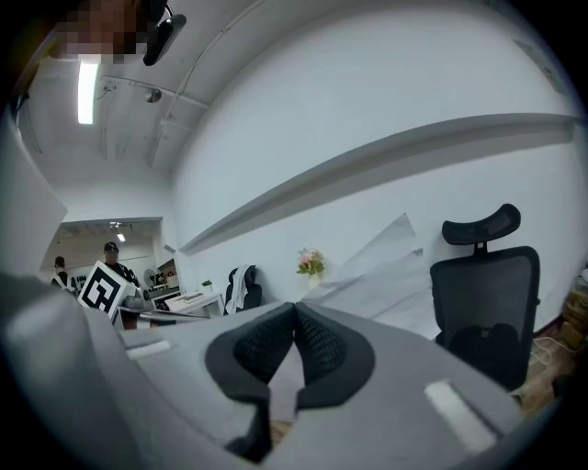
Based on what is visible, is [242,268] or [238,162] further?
[242,268]

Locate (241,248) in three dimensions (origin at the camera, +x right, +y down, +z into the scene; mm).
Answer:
(-506, 132, 1289)

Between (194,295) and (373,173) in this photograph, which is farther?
(194,295)

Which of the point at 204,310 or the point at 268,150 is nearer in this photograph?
the point at 268,150

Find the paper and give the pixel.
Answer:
(390, 261)

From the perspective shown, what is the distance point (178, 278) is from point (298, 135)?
3.190m

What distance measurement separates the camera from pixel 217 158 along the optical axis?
1.179 meters

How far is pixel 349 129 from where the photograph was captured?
0.547 meters

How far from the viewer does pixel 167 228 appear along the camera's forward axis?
217.8cm

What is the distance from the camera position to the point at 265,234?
110.0 cm

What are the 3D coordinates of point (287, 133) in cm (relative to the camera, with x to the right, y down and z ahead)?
(-4.0, -61.6, 73.4)

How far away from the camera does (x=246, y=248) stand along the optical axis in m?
1.243

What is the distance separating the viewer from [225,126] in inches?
43.64

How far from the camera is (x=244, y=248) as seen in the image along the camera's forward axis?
49.46 inches

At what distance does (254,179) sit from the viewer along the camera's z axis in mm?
894

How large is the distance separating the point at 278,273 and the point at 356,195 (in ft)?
2.538

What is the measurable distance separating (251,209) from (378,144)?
0.986 meters

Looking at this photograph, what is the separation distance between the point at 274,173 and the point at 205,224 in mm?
1026
